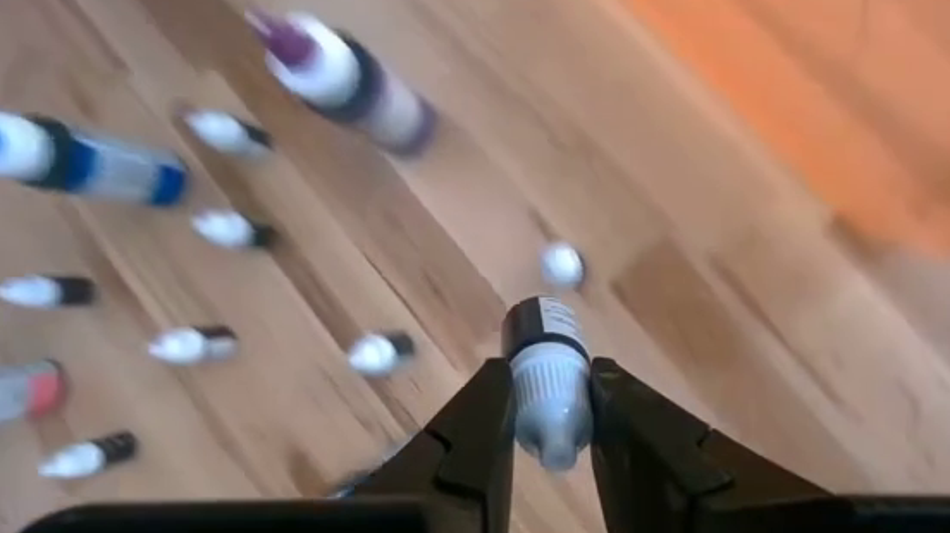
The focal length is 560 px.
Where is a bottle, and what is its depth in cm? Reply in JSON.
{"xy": [28, 148], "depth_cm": 24.9}
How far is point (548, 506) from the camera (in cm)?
28.3
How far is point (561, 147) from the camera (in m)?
0.281
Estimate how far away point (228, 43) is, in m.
0.325
